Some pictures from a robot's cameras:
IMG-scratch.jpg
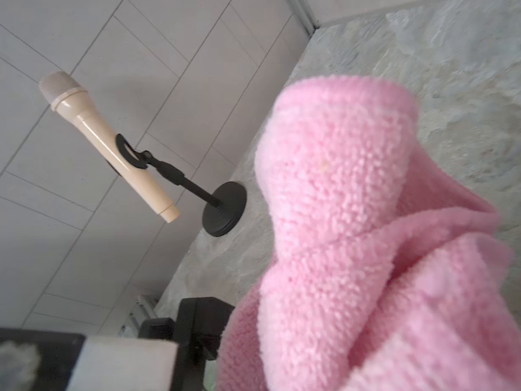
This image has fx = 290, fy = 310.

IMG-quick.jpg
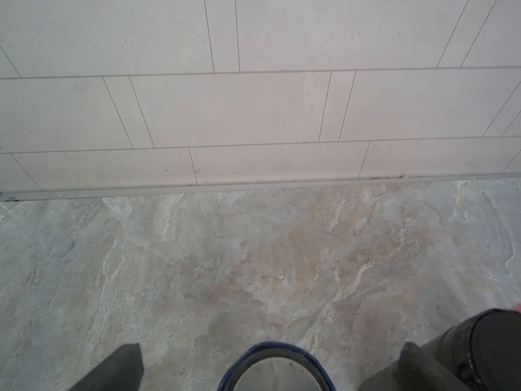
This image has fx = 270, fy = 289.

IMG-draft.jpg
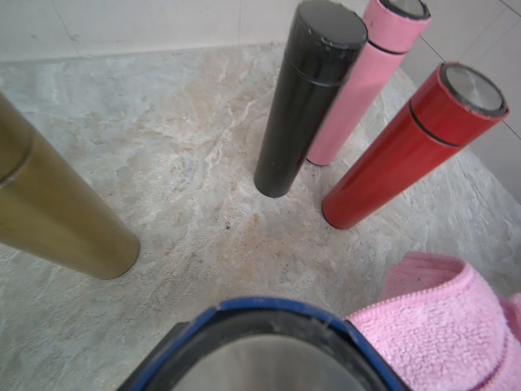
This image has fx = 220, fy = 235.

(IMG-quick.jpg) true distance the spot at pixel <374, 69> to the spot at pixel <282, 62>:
5.3 in.
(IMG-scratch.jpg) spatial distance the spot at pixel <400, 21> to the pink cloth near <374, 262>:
25.1 in.
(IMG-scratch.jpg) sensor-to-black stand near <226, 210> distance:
23.6 in.
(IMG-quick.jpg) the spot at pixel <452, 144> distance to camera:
19.3 in.
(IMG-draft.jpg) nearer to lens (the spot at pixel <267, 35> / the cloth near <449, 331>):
The cloth near <449, 331>.
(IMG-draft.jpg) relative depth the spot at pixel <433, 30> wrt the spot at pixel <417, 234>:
7.5 in.
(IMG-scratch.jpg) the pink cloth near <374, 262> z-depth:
2.2 in.
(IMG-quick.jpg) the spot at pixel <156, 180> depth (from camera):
21.0 in.
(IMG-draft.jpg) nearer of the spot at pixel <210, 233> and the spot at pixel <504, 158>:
The spot at pixel <210, 233>.
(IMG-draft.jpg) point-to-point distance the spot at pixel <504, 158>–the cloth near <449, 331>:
23.5 in.
